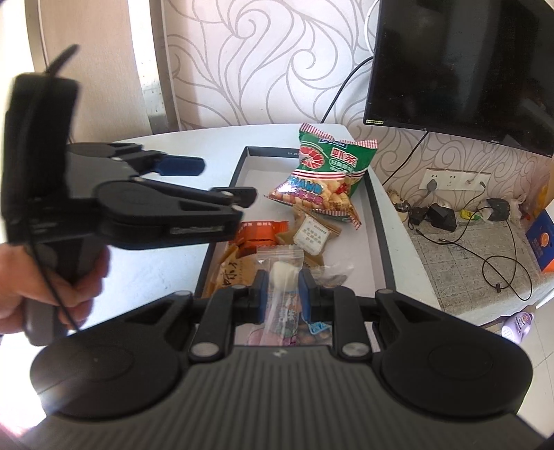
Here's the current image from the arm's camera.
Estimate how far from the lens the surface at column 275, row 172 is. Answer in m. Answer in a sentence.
Relative to the camera, the surface at column 275, row 172 sits at a depth of 0.382 metres.

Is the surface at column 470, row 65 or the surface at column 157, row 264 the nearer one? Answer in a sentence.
Out of the surface at column 470, row 65 and the surface at column 157, row 264, closest to the camera is the surface at column 157, row 264.

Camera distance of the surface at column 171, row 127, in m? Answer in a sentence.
From where the picture was taken, the surface at column 171, row 127 is about 0.554 metres away.

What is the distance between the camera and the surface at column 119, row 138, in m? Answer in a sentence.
Seen from the camera, the surface at column 119, row 138 lies at a depth of 0.555 metres.

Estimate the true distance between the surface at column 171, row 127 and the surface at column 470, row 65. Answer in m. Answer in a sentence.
The direct distance between the surface at column 171, row 127 and the surface at column 470, row 65 works out to 0.740 metres.

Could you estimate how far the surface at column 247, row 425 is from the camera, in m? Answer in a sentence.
The surface at column 247, row 425 sits 0.034 metres from the camera.

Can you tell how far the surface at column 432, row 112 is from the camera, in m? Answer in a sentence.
Seen from the camera, the surface at column 432, row 112 lies at a depth of 0.514 metres.

